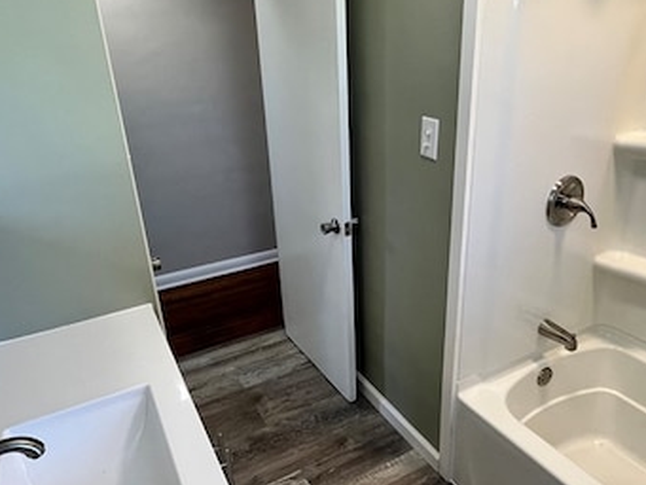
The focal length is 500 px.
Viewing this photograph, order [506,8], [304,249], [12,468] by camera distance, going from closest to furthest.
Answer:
[12,468]
[506,8]
[304,249]

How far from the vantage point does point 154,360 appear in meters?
1.26

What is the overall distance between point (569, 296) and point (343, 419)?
3.35 feet

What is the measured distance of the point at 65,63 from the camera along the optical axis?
1247mm

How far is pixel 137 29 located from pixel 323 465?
2.43 m

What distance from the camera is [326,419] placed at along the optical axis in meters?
2.08

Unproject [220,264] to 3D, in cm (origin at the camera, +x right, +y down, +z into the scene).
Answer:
(-68, 15, 338)

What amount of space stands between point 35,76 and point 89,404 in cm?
78

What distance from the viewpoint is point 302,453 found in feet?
6.31

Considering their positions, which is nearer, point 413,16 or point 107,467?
point 107,467

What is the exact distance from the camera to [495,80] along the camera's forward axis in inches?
49.8

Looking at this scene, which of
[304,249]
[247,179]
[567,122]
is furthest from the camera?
[247,179]

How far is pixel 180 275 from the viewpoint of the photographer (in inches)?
128

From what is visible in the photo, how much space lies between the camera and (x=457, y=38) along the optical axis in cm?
127

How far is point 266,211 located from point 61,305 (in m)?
2.09

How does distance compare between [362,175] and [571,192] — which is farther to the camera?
[362,175]

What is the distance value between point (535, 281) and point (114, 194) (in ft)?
4.33

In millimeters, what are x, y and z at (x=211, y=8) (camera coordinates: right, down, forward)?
(-639, -1356, 2933)

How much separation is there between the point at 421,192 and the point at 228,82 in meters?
1.96

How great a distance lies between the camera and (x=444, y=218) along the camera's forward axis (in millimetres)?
1476

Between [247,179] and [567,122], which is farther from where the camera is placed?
[247,179]

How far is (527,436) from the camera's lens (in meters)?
1.41

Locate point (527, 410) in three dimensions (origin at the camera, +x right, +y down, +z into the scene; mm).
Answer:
(706, 576, 1672)
